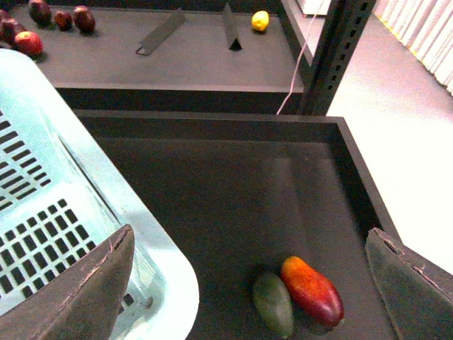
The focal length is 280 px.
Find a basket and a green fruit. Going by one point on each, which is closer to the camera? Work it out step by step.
Basket: pixel (66, 198), depth ≈ 38.2 cm
Green fruit: pixel (271, 295), depth ≈ 44.2 cm
Depths: 38.2 < 44.2
Closer: basket
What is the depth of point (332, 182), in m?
0.671
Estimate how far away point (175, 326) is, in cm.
16.7
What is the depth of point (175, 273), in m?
0.179
